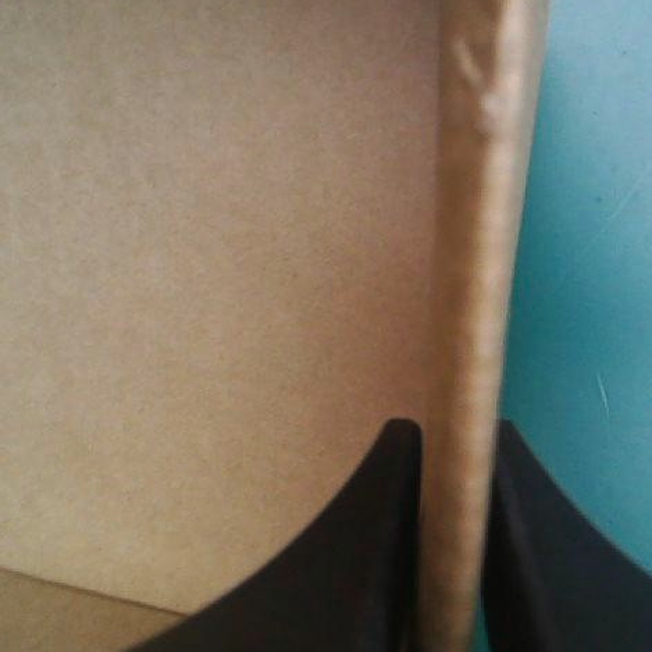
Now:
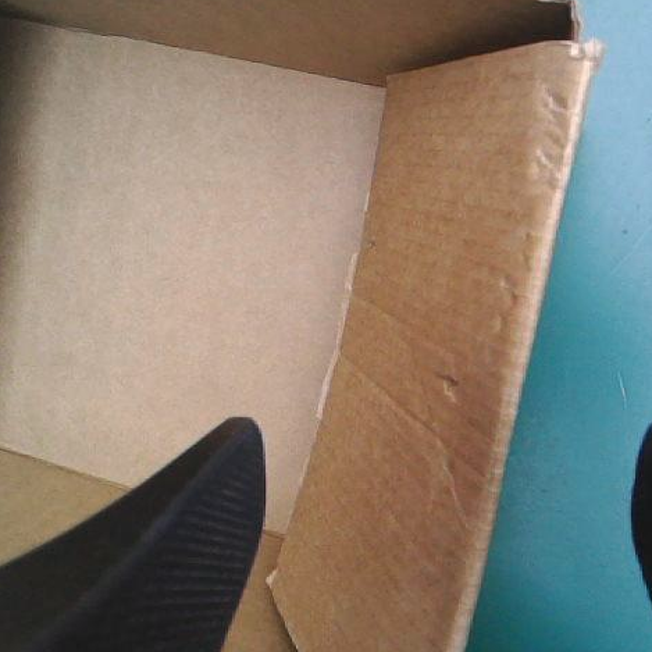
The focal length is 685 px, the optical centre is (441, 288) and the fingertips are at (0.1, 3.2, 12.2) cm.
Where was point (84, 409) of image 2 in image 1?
out of view
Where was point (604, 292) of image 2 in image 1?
[575, 278]
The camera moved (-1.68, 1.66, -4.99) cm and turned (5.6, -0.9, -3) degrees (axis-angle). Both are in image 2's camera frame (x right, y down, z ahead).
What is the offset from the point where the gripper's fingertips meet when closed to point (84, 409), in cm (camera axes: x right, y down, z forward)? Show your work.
Match in image 1: out of view, so can't triangulate
Depth ≈ 28.1 cm
Right of the camera ≈ -14.5 cm
Down from the camera ≈ 4.9 cm
Offset = (right, down, depth) − fingertips = (-14.5, 4.9, 28.1) − (0.1, 3.2, 12.2) = (-14.6, 1.7, 15.9) cm
Would closing now pinch that exact spot? no
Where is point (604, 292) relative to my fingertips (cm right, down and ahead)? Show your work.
Match in image 1: (575, 278)
Lens distortion: small
Without the rotation = (575, 278) rotated by (-5.6, 0.9, 3) degrees = (585, 353)
Shift in y = 353 − 292 = 61 px
Pixels from centre = 353 − 288 = 65 px
Depth = (focal length × move down − pixels from centre × move ahead) ÷ shift = (685 × 1.66 − 65 × (-4.99)) ÷ 61 = (1137.1 − (-324.35)) ÷ 61 = 1461.45 ÷ 61 = 24.0 cm
Right of the camera = (x − centre x) × depth ÷ focal length = (604 − 441) × 24.0 ÷ 685 = 5.7 cm
Down from the camera = (y − centre y) × depth ÷ focal length = (292 − 288) × 24.0 ÷ 685 = 0.1 cm
Offset = (right, down, depth) − fingertips = (5.7, 0.1, 24.0) − (0.1, 3.2, 12.2) = (5.6, -3.1, 11.8) cm
Would closing now pinch that exact spot? no
